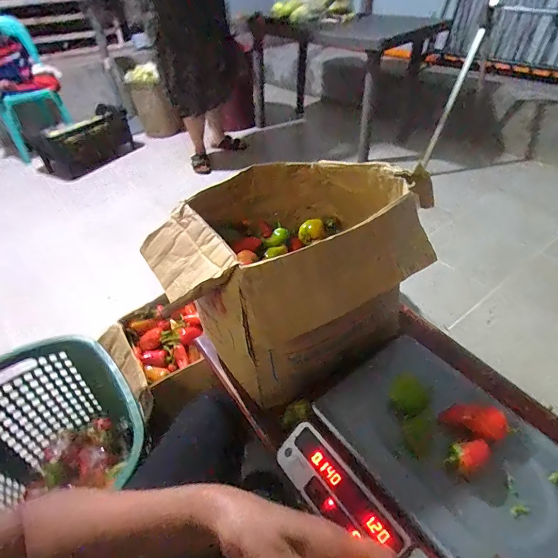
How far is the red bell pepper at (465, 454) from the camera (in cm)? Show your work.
Edges: (446, 458), (489, 458)
Real span ≈ 5.6 cm
Span in the image = 489 − 446 = 43 px
Focal length ≈ 360 px
Depth = focal length × real span / span in the image = 360 × 5.6 / 43 = 46.9 cm
